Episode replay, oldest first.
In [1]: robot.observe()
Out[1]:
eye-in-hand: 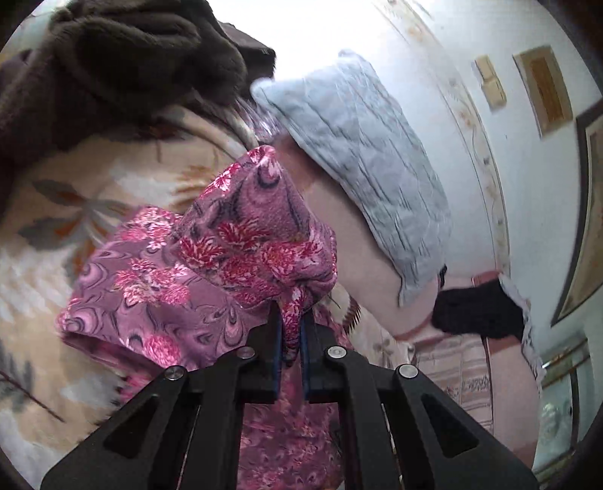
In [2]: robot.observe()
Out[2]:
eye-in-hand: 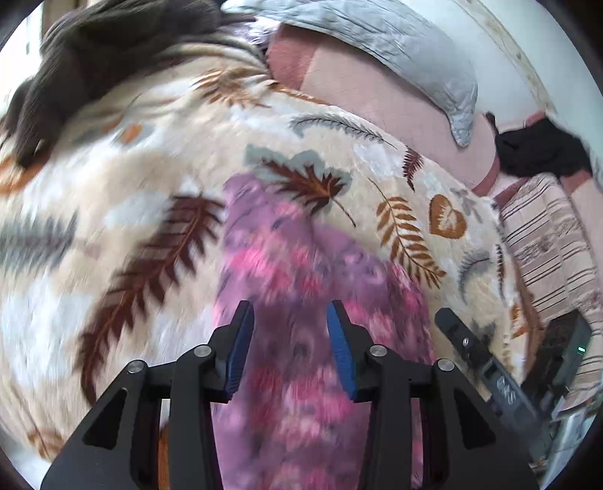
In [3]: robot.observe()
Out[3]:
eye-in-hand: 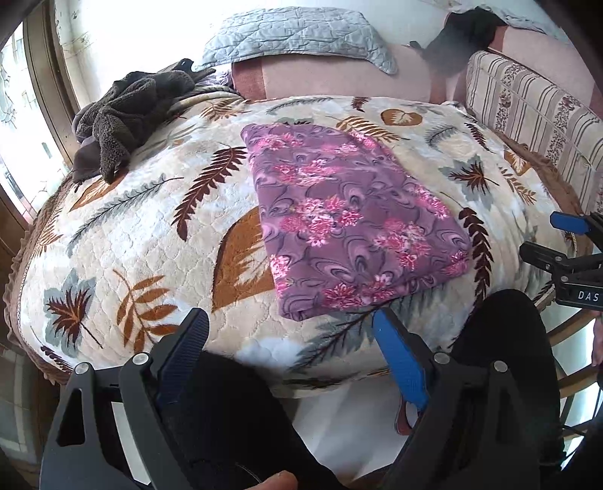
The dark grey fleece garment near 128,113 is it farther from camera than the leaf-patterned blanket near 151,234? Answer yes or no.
Yes
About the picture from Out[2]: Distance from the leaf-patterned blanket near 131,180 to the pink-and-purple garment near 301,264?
16.9 cm
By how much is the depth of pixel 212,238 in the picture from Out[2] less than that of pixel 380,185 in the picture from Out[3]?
5.0 cm
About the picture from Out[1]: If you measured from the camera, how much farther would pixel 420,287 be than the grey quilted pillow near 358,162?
17.1 cm
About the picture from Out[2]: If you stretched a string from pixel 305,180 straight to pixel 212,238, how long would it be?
13.4 cm
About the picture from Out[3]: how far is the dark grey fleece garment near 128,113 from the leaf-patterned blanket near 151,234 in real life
39.0 cm
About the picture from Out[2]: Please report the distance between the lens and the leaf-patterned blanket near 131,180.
16.3 cm
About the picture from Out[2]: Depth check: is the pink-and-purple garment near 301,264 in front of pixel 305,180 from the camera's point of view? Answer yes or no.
Yes
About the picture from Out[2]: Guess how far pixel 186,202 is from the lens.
18.9 cm
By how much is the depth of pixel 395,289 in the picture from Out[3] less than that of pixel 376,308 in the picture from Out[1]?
41.7 cm
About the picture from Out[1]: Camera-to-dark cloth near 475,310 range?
65.9 cm
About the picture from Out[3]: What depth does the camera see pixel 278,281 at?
17.6 cm
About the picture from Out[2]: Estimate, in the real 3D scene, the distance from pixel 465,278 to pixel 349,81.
45.3 cm
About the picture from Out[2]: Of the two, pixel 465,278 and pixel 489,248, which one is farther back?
Pixel 489,248
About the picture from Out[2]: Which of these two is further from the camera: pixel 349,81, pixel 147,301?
Pixel 349,81
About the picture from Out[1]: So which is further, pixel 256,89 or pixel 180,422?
Pixel 256,89
